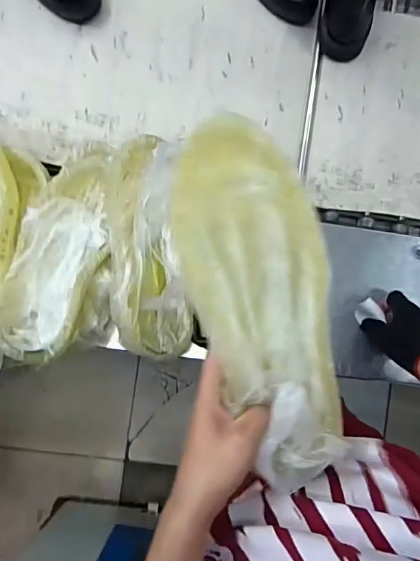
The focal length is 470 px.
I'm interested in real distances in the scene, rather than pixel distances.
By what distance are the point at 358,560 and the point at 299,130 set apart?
639 mm

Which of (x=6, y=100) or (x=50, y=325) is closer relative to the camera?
(x=50, y=325)

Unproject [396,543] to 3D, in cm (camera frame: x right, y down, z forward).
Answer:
(14.0, 19.7, 32.3)

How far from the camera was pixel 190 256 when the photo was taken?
0.387 meters

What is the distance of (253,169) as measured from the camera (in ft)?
1.233

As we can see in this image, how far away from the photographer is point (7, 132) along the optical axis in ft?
2.511

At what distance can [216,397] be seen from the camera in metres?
0.391

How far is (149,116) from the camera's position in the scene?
75.9 centimetres

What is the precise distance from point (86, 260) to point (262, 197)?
1.076ft

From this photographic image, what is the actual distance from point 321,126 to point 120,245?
39.5 centimetres

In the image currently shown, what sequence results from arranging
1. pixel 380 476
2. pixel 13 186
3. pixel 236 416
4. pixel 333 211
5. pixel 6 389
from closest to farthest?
pixel 236 416
pixel 380 476
pixel 13 186
pixel 333 211
pixel 6 389

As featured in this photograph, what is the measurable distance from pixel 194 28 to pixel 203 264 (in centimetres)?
53.7

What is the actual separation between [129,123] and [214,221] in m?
0.439

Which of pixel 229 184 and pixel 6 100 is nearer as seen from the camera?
pixel 229 184

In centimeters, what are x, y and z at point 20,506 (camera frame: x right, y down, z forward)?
(-55.8, 67.6, 142.3)

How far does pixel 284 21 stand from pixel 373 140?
0.235 metres

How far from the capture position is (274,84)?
75.8 cm

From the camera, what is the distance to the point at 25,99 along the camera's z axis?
0.760 meters

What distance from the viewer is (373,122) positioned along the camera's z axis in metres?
0.750

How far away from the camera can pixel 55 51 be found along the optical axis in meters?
0.763

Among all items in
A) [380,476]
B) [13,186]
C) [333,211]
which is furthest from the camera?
[333,211]

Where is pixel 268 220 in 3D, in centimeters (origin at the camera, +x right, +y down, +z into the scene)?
(5.1, -5.0, 39.4)

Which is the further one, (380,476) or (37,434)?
(37,434)
